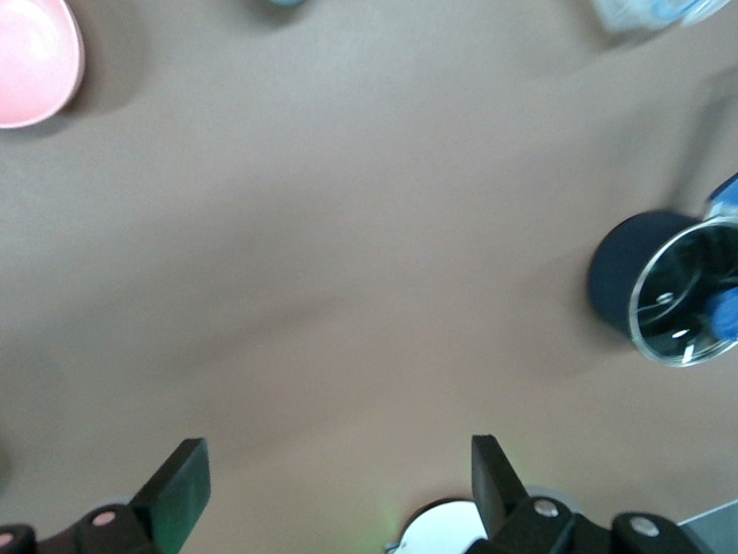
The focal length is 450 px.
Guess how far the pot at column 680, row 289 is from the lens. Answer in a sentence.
The distance from the camera to the pot at column 680, row 289 is 51.9 cm.
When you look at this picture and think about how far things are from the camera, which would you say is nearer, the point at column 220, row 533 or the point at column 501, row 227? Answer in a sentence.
Between the point at column 220, row 533 and the point at column 501, row 227, the one that comes first in depth is the point at column 501, row 227.
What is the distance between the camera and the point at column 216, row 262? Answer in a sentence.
The point at column 216, row 262 appears at a camera distance of 46.7 cm.
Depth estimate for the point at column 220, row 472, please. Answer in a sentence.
The photo places the point at column 220, row 472 at a depth of 55.5 cm.
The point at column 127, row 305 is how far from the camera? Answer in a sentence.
The distance from the camera to the point at column 127, row 305 comes out to 46.8 cm.
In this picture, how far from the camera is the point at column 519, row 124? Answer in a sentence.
Judging by eye, the point at column 519, row 124 is 46.8 cm from the camera.
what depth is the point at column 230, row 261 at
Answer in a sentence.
The camera is separated from the point at column 230, row 261 by 46.9 cm.
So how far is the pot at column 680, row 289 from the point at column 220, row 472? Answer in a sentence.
The distance from the pot at column 680, row 289 to the point at column 220, row 472 is 59.9 cm.
